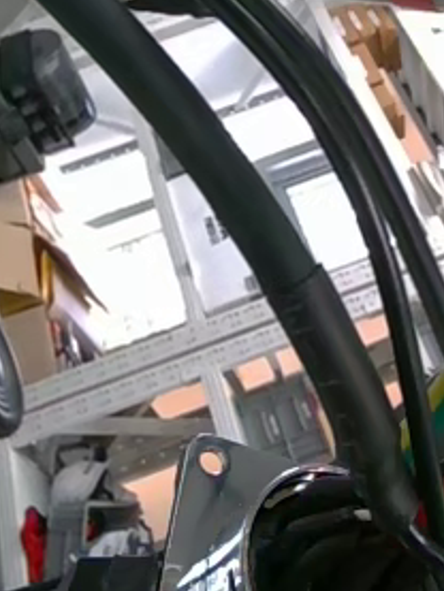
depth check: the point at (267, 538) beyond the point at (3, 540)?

Nope

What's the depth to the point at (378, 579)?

0.094 metres

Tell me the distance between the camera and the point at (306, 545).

0.097 metres

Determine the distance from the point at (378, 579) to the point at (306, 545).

0.009 metres

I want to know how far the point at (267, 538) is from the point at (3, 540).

2.555 metres

